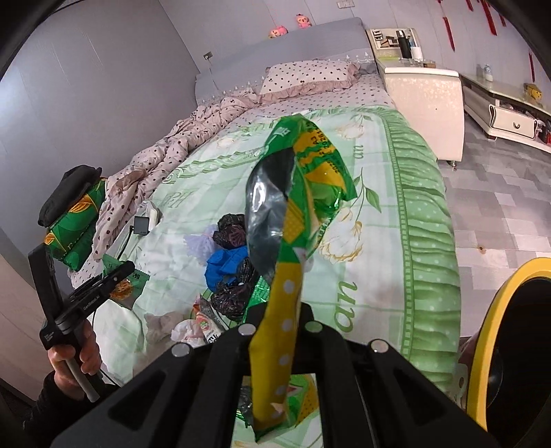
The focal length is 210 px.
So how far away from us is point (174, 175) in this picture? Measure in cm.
87.2 cm from the camera.
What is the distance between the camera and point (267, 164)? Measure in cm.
The camera is 8.8 cm from point (267, 164).
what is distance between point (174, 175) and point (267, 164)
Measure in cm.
It comes to 94.1 cm.
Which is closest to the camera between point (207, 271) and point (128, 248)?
Point (207, 271) is nearer the lens.
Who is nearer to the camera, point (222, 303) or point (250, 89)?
Point (222, 303) is the nearer one.
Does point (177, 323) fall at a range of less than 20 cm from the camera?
Nope.
